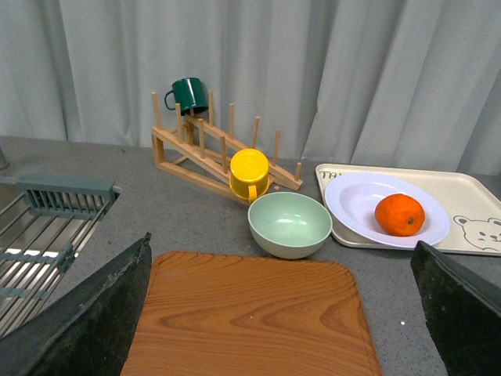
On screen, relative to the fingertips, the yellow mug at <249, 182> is higher.
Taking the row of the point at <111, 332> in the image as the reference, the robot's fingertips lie above it.
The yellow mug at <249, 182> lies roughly 43.2 centimetres from the fingertips.
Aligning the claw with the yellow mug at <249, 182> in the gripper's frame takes 1.1 centimetres to the left and 18.4 centimetres down.
